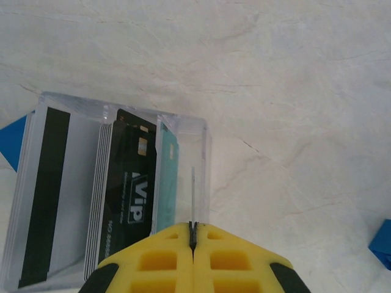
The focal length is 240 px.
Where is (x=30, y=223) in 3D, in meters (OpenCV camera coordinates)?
(-0.079, 0.038, 0.117)

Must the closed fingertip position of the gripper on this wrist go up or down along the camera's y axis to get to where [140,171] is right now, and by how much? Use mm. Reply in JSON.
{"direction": "up", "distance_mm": 20}

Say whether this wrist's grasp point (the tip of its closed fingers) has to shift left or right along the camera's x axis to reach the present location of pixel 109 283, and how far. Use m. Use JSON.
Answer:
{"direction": "left", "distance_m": 0.019}

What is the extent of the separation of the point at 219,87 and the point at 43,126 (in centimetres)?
15.3

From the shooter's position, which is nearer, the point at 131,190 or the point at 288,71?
the point at 131,190

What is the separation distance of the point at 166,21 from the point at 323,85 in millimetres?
176

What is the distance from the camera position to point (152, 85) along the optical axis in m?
0.21

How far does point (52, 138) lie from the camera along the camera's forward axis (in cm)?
12.7

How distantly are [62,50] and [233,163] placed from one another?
0.571ft

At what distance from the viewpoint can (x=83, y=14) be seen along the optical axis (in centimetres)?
20.7

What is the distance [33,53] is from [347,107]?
30.6 cm

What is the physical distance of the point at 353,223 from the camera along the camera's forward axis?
0.24 m

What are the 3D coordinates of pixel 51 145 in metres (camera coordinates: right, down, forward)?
(-0.075, -0.001, 0.127)

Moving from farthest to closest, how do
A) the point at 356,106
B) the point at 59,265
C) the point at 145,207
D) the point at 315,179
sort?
the point at 356,106 → the point at 315,179 → the point at 145,207 → the point at 59,265

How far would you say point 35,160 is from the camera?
0.12 meters

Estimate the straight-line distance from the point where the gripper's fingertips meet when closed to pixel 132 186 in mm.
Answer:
63

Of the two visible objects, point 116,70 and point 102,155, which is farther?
point 116,70

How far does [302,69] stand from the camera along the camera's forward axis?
0.827ft

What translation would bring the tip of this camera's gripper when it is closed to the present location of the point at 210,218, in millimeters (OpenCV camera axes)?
(15, 26, 111)

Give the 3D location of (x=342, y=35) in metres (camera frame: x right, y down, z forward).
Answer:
(0.174, -0.129, 0.273)

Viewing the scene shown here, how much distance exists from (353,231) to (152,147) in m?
0.22

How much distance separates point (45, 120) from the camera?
0.13 meters

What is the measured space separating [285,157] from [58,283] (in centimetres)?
20.1

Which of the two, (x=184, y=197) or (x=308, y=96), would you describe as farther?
(x=308, y=96)

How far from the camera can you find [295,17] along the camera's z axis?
0.856 feet

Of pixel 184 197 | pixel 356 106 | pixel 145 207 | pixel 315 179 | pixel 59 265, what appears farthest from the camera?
pixel 356 106

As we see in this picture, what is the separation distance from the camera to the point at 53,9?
20.1 centimetres
